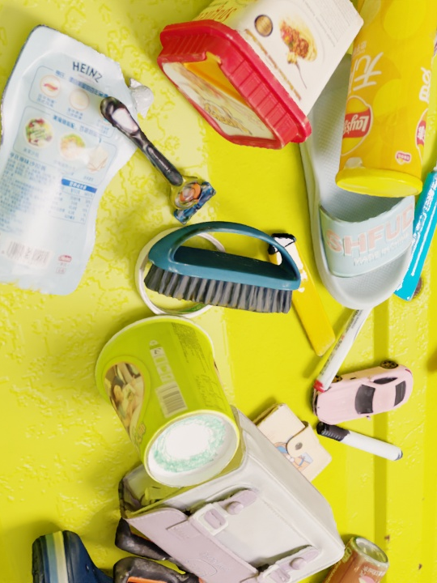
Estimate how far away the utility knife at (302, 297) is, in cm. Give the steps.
Opposite edges: (275, 233), (325, 353)
Real span parallel to the image plane ~ 12.9 cm
Span in the image = sqrt((325 - 275)**2 + (353 - 233)**2) = 130 px
Focal length ~ 740 px
Distance = focal length * real span / span in the image = 740 * 12.9 / 130 = 73.4 cm
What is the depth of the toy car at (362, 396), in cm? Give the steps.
Opposite edges: (313, 410), (413, 377)
Real span parallel to the image plane ~ 11.5 cm
Span in the image = sqrt((413 - 313)**2 + (410 - 377)**2) = 105 px
Distance = focal length * real span / span in the image = 740 * 11.5 / 105 = 81.0 cm
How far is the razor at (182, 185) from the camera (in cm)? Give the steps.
Opposite edges: (100, 107), (201, 208)
Real span parallel to the image plane ~ 11.4 cm
Span in the image = sqrt((201 - 100)**2 + (208 - 107)**2) = 143 px
Distance = focal length * real span / span in the image = 740 * 11.4 / 143 = 59.0 cm
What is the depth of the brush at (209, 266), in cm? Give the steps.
Opposite edges: (146, 256), (300, 278)
Real span parallel to the image plane ~ 13.4 cm
Span in the image = sqrt((300 - 146)**2 + (278 - 256)**2) = 156 px
Distance = focal length * real span / span in the image = 740 * 13.4 / 156 = 63.6 cm
